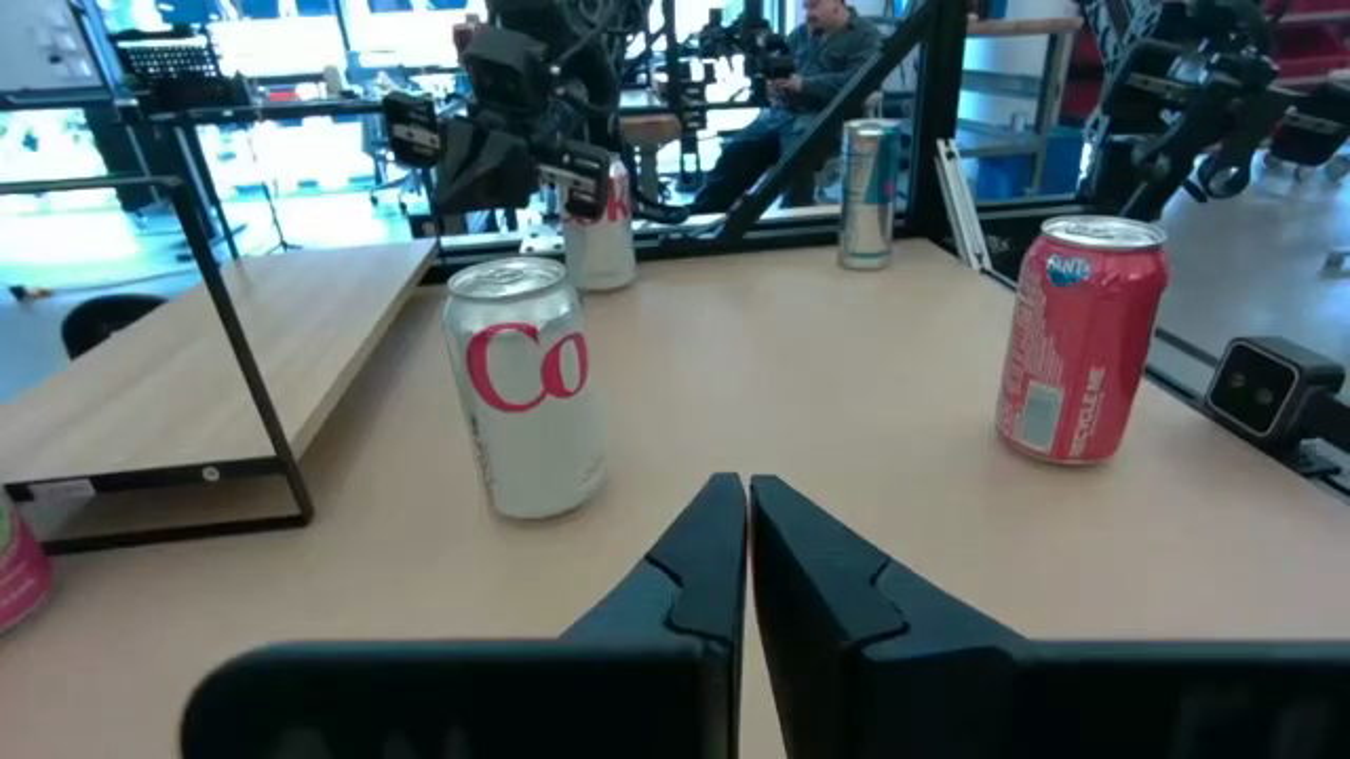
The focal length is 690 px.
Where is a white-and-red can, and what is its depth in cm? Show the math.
Position in the image: (598, 239)
Edge pixels: (565, 227), (632, 222)
Size in pixels = sqrt((632 - 565)^2 + (227 - 222)^2) = 67 px
Actual size: about 6.5 cm
Distance = focal length * actual size / size in pixels = 690 * 6.5 / 67 = 66.9 cm
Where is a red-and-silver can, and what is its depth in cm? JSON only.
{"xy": [1093, 266], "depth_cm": 33.2}
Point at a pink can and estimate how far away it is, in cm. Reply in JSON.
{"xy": [26, 568], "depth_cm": 30.8}
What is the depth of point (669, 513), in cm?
35.4
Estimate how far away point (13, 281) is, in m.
2.932
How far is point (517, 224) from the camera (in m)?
0.771
